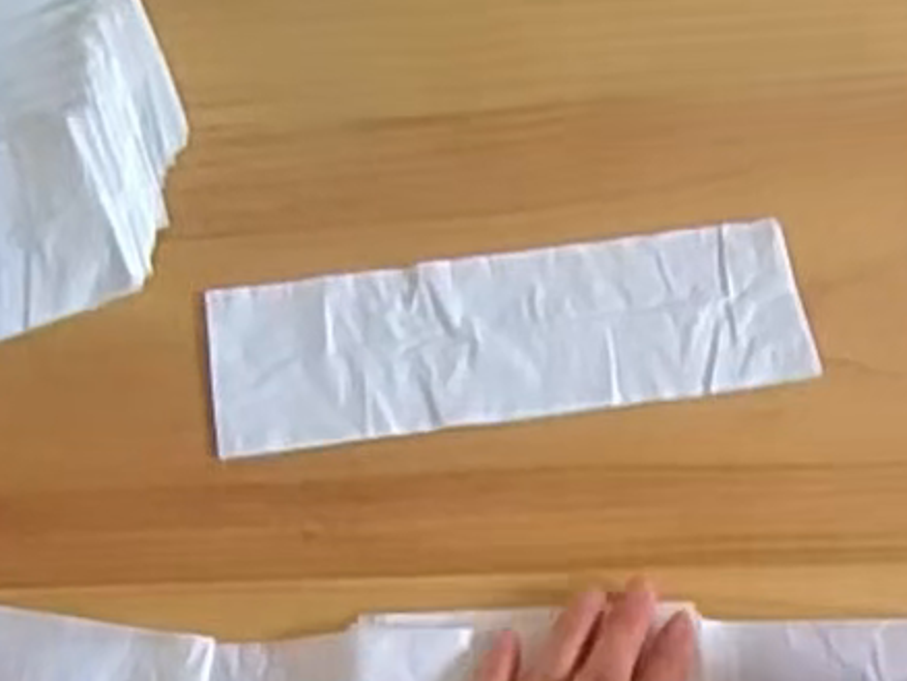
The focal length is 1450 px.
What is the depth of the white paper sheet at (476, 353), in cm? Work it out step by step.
Edges: (207, 376), (802, 300)
Physical size ≈ 25.5 cm
Size in the image = √((802 − 207)² + (376 − 300)²) = 600 px
Distance = focal length × physical size ÷ size in the image = 1450 × 25.5 ÷ 600 = 61.6 cm
